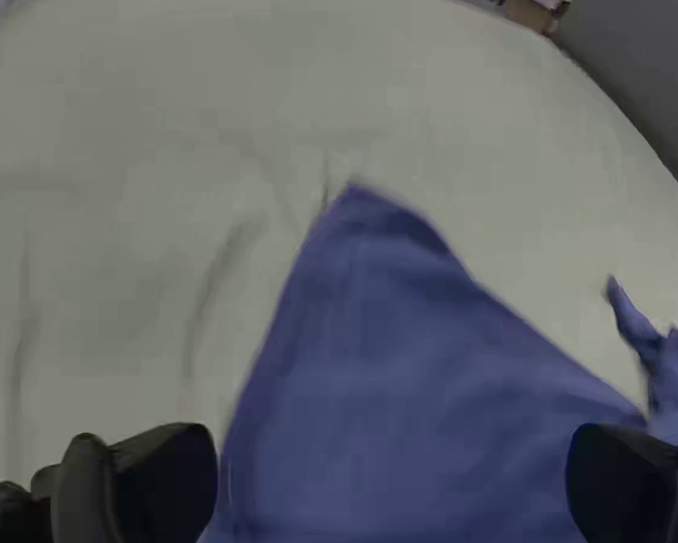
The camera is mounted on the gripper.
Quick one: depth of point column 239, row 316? 9.6 in
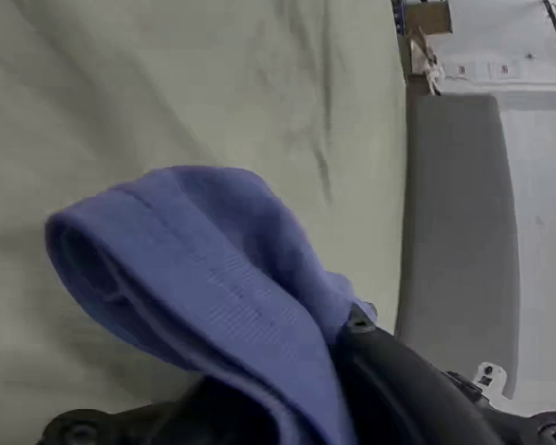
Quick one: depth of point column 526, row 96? 237.2 in
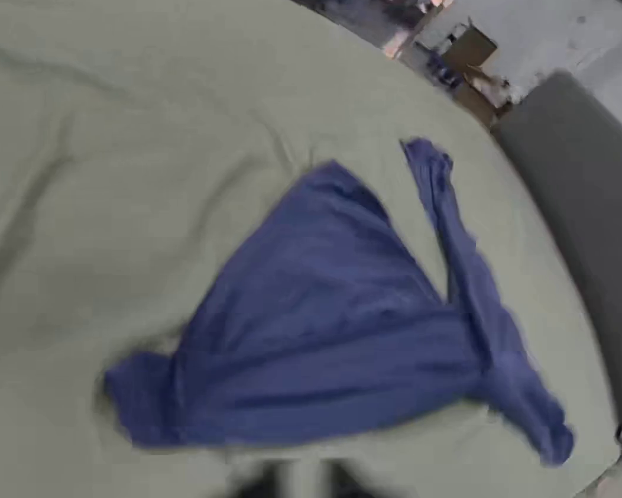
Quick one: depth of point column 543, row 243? 34.8 in
